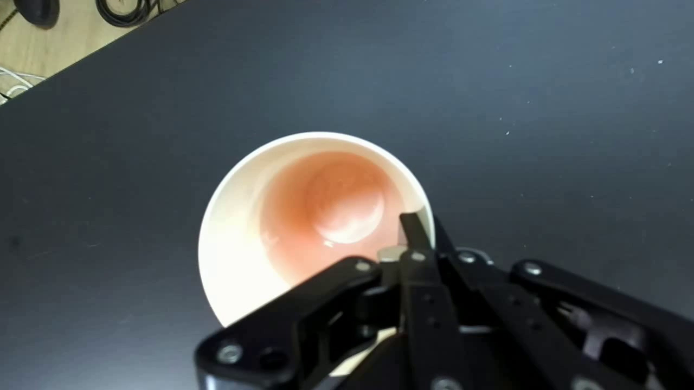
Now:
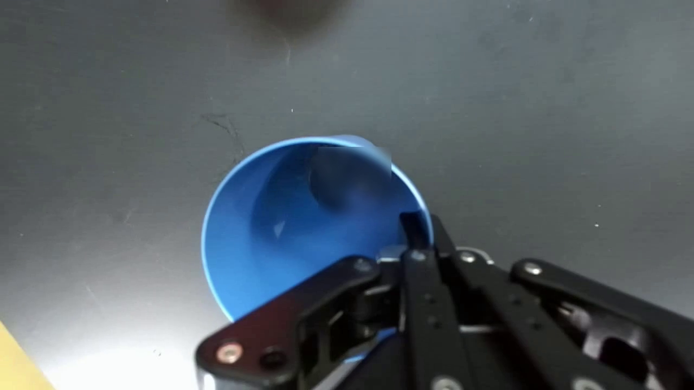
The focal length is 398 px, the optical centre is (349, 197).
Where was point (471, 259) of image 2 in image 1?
on the gripper
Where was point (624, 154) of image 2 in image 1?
out of view
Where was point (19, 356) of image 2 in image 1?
out of view
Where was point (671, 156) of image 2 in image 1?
out of view
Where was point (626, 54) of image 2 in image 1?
hidden
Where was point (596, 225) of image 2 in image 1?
out of view
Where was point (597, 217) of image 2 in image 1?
out of view
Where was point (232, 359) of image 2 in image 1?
on the gripper
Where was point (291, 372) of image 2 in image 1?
on the gripper
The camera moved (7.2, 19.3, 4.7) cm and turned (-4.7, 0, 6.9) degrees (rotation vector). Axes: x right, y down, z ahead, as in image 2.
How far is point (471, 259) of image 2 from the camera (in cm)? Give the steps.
In image 1: it moves with the camera, so can't triangulate
Depth by eye ≈ 12.7 cm
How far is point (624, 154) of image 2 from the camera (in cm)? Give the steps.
In image 1: out of view, so can't triangulate
Depth by eye ≈ 31.5 cm
